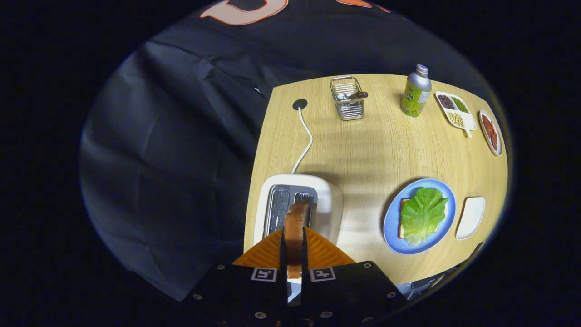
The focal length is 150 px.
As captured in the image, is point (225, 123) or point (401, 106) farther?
point (225, 123)

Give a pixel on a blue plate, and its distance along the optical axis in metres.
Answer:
(392, 227), 0.259 metres

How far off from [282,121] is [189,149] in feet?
1.526

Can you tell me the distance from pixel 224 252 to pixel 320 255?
80.9cm

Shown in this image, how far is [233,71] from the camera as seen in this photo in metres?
0.556

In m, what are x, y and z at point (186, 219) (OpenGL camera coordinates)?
(-0.496, -0.262, -0.516)

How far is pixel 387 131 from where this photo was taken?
0.331 metres

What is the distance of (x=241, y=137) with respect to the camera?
2.682ft

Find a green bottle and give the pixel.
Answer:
(416, 92)

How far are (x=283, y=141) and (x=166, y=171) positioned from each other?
0.532 metres

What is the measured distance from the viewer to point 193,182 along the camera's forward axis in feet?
1.903

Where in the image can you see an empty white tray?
[470, 217]

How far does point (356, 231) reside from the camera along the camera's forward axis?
1.011ft

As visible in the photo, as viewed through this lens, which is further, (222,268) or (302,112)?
(302,112)

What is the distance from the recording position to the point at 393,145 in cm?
31.7

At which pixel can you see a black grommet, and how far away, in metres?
[299,104], 0.477 metres

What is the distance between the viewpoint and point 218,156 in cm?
71.1

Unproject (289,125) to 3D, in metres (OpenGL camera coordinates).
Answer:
(-0.016, 0.168, -0.472)

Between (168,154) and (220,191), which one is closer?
(168,154)

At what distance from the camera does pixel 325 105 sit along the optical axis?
1.426 ft

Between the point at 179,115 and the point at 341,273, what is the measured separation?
0.806m

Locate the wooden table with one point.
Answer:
(376, 150)

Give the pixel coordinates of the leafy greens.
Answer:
[423, 215]
